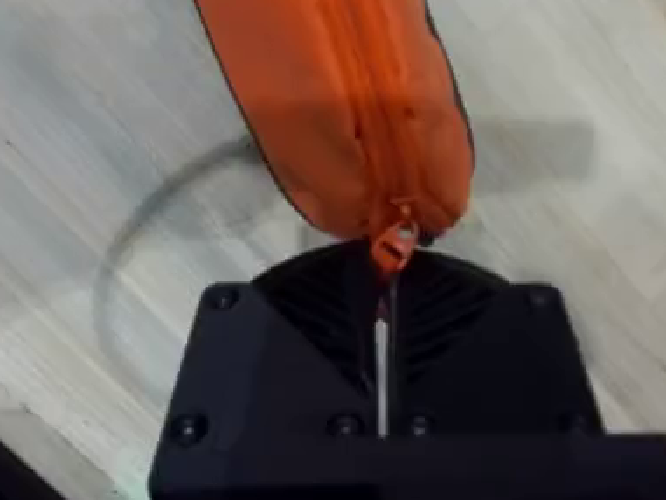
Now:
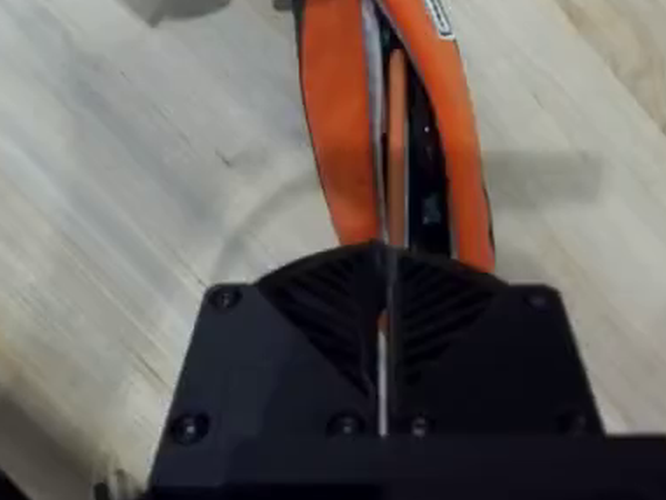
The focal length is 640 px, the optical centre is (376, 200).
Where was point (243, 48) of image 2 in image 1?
out of view
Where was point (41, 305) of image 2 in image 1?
out of view
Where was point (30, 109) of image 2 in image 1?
out of view
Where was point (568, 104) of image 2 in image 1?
out of view
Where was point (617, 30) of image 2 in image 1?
out of view
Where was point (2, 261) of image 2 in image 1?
out of view
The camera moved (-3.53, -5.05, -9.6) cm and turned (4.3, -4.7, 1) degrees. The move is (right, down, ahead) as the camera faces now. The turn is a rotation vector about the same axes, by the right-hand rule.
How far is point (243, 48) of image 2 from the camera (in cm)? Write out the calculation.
Match in image 1: out of view, so can't triangulate
Depth ≈ 38.4 cm
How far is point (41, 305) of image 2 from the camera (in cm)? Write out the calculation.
Match in image 1: out of view, so can't triangulate
Depth ≈ 39.6 cm
